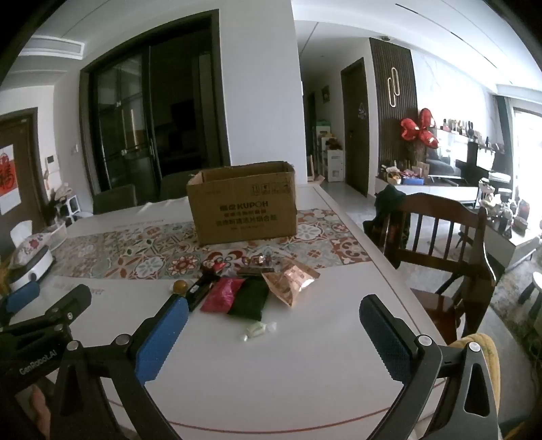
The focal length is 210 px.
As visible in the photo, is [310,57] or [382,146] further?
[310,57]

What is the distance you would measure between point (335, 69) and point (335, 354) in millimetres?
4244

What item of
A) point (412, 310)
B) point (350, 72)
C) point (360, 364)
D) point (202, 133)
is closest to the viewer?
point (360, 364)

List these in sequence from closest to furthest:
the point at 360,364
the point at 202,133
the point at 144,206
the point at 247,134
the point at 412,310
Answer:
the point at 360,364
the point at 412,310
the point at 144,206
the point at 247,134
the point at 202,133

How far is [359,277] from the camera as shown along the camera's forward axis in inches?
13.03

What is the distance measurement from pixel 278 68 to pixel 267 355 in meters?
1.700

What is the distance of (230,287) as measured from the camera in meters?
0.306

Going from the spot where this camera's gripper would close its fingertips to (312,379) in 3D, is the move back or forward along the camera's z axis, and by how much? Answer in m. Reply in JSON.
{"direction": "forward", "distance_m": 0.057}

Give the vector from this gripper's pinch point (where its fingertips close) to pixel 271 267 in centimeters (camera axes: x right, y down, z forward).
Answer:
(-0.6, 2.6, 25.2)

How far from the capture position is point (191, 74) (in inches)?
51.62

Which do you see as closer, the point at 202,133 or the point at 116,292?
the point at 116,292

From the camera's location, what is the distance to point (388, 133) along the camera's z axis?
83.13 inches

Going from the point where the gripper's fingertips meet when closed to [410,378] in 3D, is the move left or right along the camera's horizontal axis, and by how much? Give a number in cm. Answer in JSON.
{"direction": "right", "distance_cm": 4.3}

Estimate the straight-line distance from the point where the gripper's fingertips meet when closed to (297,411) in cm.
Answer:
14.7

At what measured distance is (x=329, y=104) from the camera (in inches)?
140.54

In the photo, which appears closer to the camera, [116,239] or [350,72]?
[116,239]

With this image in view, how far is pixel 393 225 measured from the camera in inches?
21.43

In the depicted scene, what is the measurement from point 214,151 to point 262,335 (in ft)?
5.412

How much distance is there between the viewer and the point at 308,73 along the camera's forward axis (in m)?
3.353

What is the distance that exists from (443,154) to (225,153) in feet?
9.637

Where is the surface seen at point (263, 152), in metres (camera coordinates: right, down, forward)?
(-0.085, -0.616, 1.512)

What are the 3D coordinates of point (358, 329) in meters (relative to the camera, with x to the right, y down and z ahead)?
(0.111, 0.127, 0.239)

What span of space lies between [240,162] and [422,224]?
206.3 cm

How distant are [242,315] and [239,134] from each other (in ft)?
4.774

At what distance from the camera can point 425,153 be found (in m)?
2.066

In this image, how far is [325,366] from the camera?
199mm

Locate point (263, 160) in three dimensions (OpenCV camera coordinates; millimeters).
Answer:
(-83, -556, 1542)
